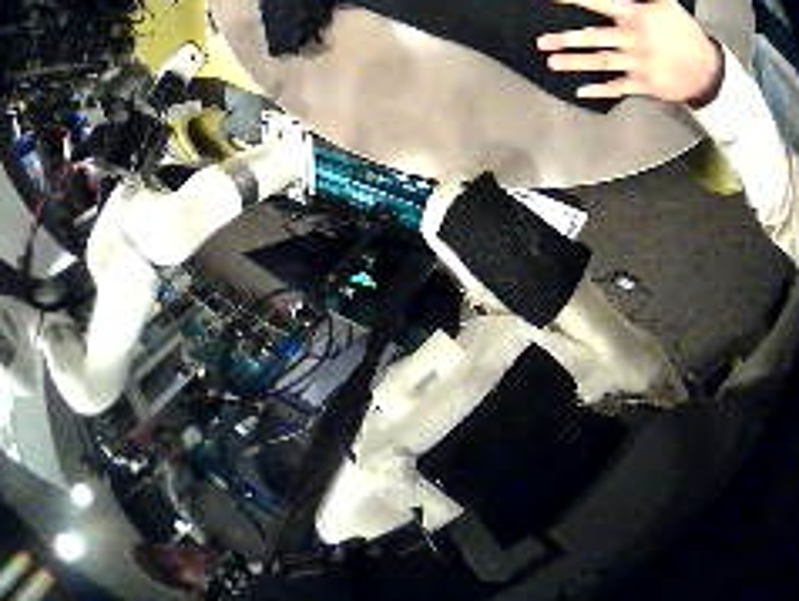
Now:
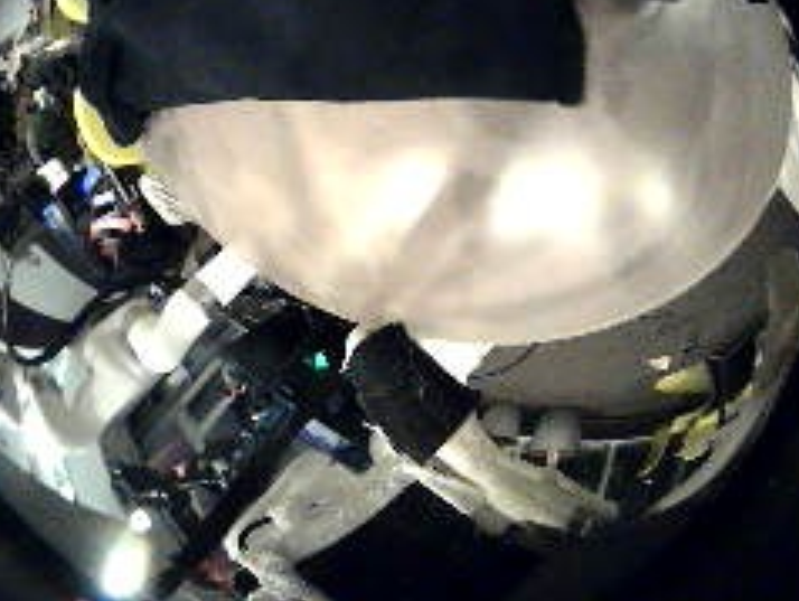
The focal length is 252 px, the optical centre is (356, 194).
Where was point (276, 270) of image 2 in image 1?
[374, 124]
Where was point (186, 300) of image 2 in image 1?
[219, 174]
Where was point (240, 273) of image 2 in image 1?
[285, 166]
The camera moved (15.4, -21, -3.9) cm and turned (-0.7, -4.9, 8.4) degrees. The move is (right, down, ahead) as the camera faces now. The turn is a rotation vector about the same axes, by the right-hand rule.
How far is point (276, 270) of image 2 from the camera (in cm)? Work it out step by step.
Same point in image 1: (374, 124)
Lens distortion: small
Corrected for the turn = (374, 124) rotated by (0.7, 4.9, -8.4) degrees = (385, 117)
Shift in y = 117 - 270 = -153 px
Pixels from centre = 117 - 194 = -77 px
Depth = (focal length × move down - pixels from centre × move ahead) / shift = (252 × (-21) - (-77) × (-3.9)) / (-153) = (-5292 - 300.3) / (-153) = -5592.3 / (-153) = 36.6 cm
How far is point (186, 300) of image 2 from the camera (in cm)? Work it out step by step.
Same point in image 1: (219, 174)
Lens distortion: too large to triangulate
Estimated depth ≈ 41.5 cm
